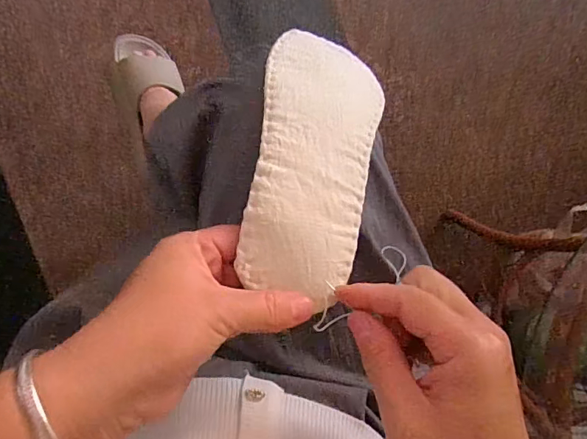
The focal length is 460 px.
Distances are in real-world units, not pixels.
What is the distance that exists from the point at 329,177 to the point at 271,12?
80.5 cm

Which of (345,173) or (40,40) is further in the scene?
(40,40)

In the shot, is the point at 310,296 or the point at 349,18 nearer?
the point at 310,296

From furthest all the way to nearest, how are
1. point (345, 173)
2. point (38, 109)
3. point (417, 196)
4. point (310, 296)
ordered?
point (417, 196) > point (38, 109) > point (345, 173) > point (310, 296)

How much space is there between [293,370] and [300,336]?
23 millimetres

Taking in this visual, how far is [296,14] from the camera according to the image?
95.6 cm

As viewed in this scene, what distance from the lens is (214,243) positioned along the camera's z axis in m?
0.25

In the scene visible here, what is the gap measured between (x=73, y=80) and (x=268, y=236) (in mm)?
825

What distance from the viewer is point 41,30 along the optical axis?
34.98 inches

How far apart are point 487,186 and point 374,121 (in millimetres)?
669

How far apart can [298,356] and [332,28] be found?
2.707 feet

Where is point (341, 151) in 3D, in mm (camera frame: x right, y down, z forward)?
(29, -42, 280)

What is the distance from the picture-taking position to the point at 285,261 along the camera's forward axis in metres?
0.25

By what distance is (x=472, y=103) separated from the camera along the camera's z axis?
2.980ft

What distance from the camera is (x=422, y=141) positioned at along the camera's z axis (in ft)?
3.21

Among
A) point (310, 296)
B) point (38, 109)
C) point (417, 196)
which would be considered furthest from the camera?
point (417, 196)

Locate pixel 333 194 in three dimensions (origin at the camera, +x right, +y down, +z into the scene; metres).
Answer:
(0.023, -0.015, 0.265)

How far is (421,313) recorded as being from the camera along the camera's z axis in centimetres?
21.4

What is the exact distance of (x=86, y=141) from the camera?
90.3 cm

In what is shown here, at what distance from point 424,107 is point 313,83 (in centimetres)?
72.9

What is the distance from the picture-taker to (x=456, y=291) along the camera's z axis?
229 millimetres

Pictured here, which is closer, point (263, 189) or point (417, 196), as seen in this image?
point (263, 189)

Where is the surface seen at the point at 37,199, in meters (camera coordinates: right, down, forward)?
(-0.495, -0.038, 0.886)
